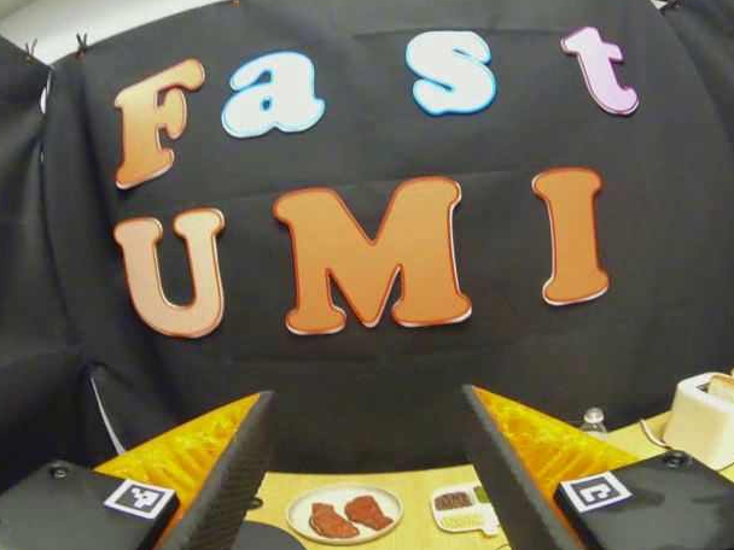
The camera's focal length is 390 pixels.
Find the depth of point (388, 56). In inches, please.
28.0
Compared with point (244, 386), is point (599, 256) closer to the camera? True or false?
True.
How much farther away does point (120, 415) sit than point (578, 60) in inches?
11.8
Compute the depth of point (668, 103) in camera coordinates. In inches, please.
23.9
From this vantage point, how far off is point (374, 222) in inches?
29.0
